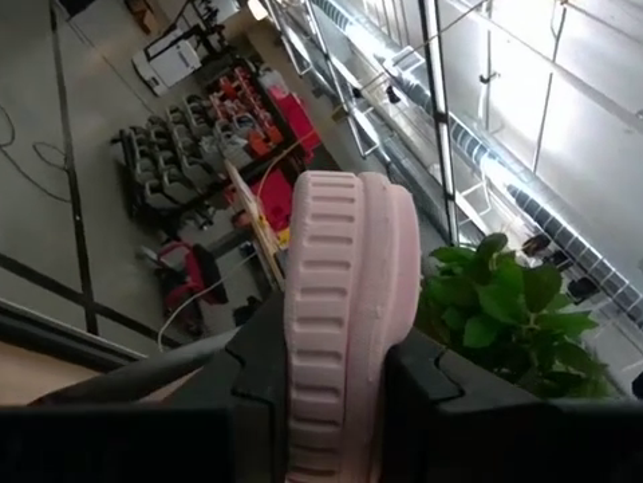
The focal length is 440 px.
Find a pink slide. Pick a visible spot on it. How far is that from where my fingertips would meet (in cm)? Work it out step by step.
Where the fingertips would meet: at (321, 321), depth ~ 11.0 cm
Pink slide: at (354, 273), depth ~ 8.1 cm
Ahead = object depth - fingertip depth = 8.1 - 11.0 = -2.9 cm
Right of the fingertips ~ 0.3 cm
Down from the fingertips ~ -1.4 cm
Total distance = sqrt(ahead**2 + right**2 + down**2) = sqrt((-2.9)**2 + 0.3**2 + (-1.4)**2) = 3.2 cm
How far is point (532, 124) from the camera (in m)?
3.469
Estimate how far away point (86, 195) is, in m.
2.611
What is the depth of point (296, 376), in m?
0.077
